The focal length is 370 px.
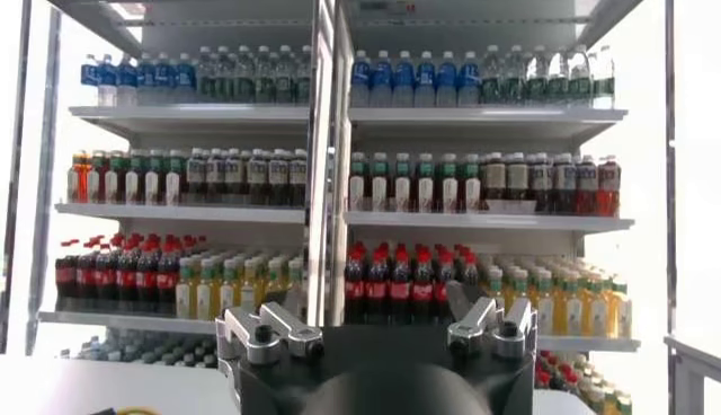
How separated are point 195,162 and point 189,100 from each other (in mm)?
244

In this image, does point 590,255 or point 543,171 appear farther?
point 590,255

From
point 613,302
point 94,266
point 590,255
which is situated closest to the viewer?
point 613,302

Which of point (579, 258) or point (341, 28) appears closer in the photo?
point (341, 28)

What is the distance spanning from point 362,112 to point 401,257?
0.477 meters

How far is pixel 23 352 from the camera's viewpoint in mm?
1892

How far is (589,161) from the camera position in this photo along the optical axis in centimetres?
115.7

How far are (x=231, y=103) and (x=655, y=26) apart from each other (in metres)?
1.522

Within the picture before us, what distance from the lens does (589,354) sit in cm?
136.2

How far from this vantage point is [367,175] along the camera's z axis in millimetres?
1220

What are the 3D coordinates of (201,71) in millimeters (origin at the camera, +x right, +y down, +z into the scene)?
(-576, -494, 1308)

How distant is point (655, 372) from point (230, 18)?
2.092 m

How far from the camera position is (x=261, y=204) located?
1252mm

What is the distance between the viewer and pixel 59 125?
6.445 feet

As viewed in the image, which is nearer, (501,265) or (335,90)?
(335,90)

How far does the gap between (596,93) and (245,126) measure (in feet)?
3.952

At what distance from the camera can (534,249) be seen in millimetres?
1471

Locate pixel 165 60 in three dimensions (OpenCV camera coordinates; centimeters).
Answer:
(-71.1, -53.9, 132.0)

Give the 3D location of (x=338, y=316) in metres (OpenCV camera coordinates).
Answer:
(-0.081, 0.321, 1.153)

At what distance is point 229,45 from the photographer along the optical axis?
5.175ft

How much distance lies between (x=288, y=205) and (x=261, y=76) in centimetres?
45.8

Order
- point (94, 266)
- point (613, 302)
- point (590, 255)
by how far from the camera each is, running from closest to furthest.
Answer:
1. point (613, 302)
2. point (94, 266)
3. point (590, 255)

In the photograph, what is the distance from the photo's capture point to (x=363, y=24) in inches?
55.96
